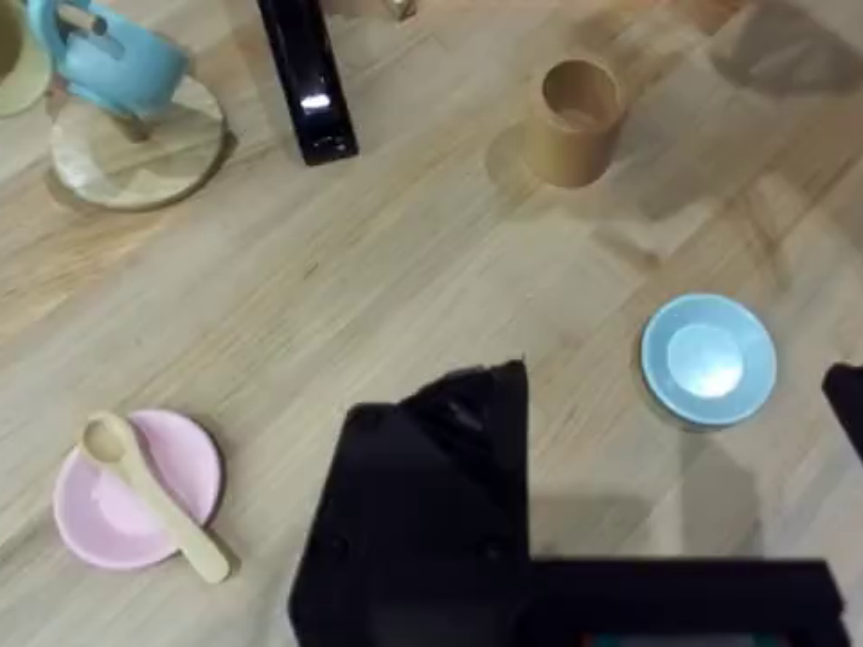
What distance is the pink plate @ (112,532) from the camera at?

Roughly 32.7 centimetres.

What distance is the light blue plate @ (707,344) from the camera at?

Roughly 38.9 centimetres.

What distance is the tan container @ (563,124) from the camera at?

Roughly 36.9 centimetres.

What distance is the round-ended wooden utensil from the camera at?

Roughly 33.4 centimetres.

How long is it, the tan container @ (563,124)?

Roughly 7.5 centimetres.

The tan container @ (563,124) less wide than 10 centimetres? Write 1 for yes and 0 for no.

1

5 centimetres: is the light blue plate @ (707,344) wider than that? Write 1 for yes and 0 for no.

1

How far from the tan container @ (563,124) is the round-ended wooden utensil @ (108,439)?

Roughly 29.2 centimetres.

